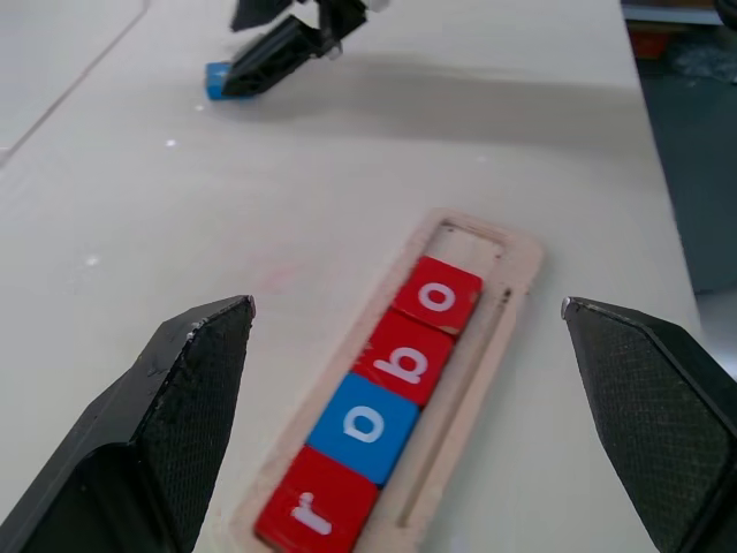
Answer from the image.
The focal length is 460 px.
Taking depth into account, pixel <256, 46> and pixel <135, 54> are 11cm apart.
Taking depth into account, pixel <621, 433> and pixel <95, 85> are 37cm apart.
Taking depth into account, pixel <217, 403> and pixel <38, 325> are 18cm apart.
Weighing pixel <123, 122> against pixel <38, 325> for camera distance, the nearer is pixel <38, 325>.
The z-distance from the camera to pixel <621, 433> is 8cm.
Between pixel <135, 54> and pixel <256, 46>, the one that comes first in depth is pixel <256, 46>.
